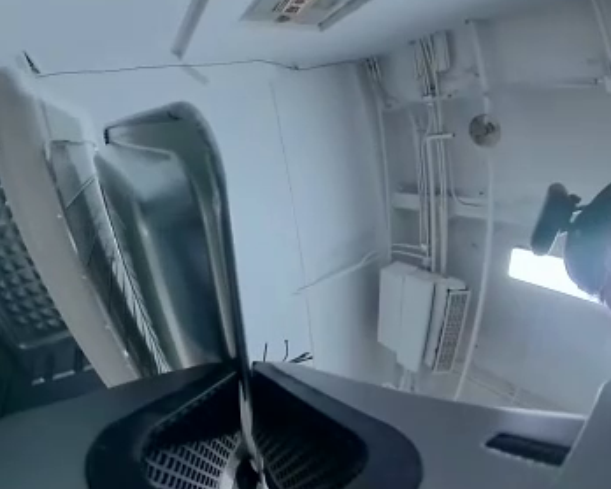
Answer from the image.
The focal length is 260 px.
(1) Please report how much more distance separates the camera from the spot at pixel (x=287, y=256) than from the spot at pixel (x=265, y=144). Roughly is fine.
Solution: 1ft.
(2) How distant is the spot at pixel (x=399, y=225) from the spot at pixel (x=250, y=35)?
A) 7ft
B) 12ft
C) 4ft
D) 20ft
Solution: A) 7ft
(3) Depth reading at the spot at pixel (x=399, y=225)?
A) 17ft
B) 34ft
C) 9ft
Solution: C) 9ft
(4) Please tell me whether the spot at pixel (x=339, y=134) or the spot at pixel (x=378, y=41) is farther from the camera.
A) the spot at pixel (x=378, y=41)
B) the spot at pixel (x=339, y=134)
Solution: B) the spot at pixel (x=339, y=134)
(5) Measure how far the spot at pixel (x=378, y=41) and the spot at pixel (x=416, y=149) are from each other.
A) 2ft
B) 3ft
Solution: B) 3ft
(6) depth check: the spot at pixel (x=250, y=35) vs the spot at pixel (x=416, y=149), which is farther
A) the spot at pixel (x=250, y=35)
B) the spot at pixel (x=416, y=149)
Solution: B) the spot at pixel (x=416, y=149)
(7) How far is the spot at pixel (x=339, y=134) to the spot at pixel (x=265, y=144)?
A) 4ft
B) 2ft
Solution: B) 2ft
